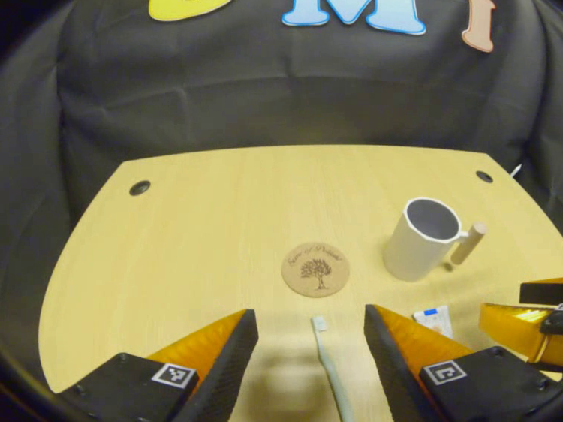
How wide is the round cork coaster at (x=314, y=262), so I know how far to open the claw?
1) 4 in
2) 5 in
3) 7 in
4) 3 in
1)
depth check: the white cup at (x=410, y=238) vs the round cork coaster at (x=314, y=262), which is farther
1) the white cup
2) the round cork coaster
2)
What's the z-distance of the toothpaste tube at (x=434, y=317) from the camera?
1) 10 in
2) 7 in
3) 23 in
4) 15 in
1)
